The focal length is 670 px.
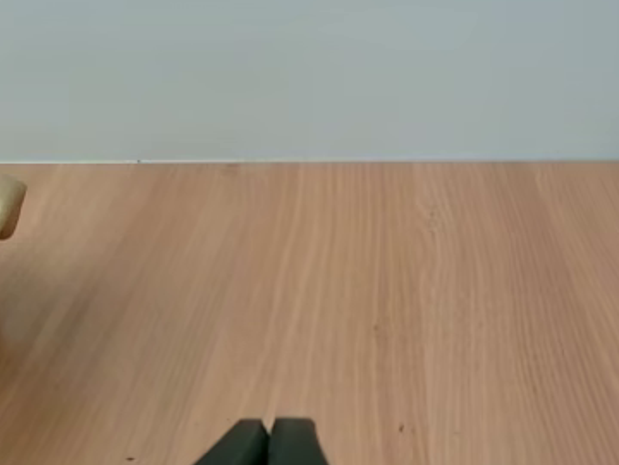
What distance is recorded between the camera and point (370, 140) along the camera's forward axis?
1.551 ft

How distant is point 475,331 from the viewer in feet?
1.052

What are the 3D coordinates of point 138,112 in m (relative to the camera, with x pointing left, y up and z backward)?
(0.119, 0.083, -0.480)

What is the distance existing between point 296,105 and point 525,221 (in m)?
0.173

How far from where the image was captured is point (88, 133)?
49.2 cm

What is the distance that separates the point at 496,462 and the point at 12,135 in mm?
411

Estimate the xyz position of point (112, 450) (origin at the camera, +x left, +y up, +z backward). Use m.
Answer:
(0.081, -0.090, -0.275)

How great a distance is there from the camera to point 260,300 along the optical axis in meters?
0.354

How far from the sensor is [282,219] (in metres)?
0.422

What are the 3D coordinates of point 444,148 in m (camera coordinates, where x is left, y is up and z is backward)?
(-0.096, 0.059, -0.471)

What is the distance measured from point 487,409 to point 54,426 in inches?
7.35

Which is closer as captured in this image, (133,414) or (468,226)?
(133,414)

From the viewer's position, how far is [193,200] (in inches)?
17.72

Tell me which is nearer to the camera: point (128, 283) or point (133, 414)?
point (133, 414)

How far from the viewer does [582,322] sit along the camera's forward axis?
32.0 centimetres

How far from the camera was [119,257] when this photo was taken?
0.397 meters

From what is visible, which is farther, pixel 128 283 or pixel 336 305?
pixel 128 283

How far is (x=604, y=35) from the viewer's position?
16.49 inches

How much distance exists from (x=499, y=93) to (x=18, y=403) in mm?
341

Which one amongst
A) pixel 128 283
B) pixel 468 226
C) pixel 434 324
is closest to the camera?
pixel 434 324

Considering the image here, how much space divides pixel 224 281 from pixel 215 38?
0.563 ft

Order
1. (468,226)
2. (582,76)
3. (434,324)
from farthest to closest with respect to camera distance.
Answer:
(582,76)
(468,226)
(434,324)

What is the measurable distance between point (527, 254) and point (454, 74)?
0.453 ft
